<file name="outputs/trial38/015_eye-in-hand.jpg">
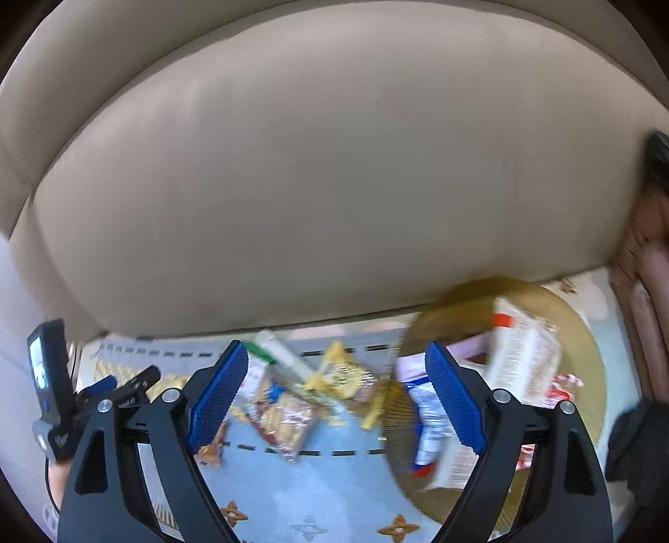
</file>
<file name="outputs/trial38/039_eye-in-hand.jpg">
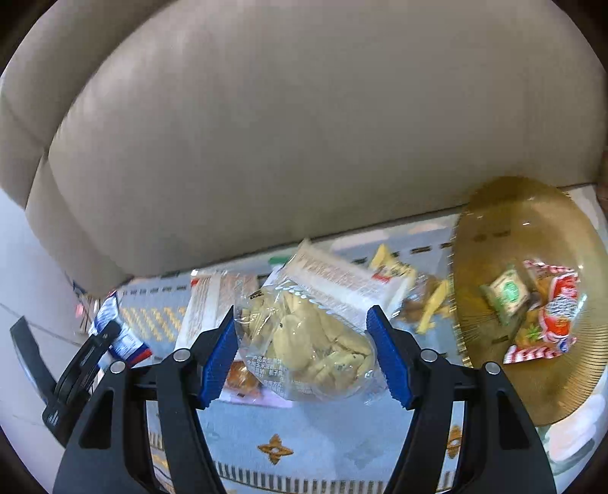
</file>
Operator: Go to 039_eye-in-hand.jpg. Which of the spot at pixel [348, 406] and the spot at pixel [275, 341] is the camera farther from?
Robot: spot at pixel [348, 406]
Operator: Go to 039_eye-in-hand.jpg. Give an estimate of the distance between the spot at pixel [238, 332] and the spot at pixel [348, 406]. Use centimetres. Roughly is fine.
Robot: 15
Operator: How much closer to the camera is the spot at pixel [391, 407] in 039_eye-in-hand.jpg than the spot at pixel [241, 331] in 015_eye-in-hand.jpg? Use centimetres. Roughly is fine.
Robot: 20
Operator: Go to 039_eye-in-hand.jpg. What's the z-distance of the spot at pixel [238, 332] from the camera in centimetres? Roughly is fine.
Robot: 11
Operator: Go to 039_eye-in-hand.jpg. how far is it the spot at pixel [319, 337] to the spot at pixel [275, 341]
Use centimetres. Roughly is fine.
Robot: 2
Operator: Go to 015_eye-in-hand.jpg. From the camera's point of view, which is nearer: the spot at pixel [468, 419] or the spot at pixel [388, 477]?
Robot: spot at pixel [468, 419]
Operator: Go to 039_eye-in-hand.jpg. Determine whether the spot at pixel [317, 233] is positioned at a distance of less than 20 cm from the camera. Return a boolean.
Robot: False
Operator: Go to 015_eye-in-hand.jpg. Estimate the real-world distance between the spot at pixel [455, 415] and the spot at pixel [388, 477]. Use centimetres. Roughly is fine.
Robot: 23
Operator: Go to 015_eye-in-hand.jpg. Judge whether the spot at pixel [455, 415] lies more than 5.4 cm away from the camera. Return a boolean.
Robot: True
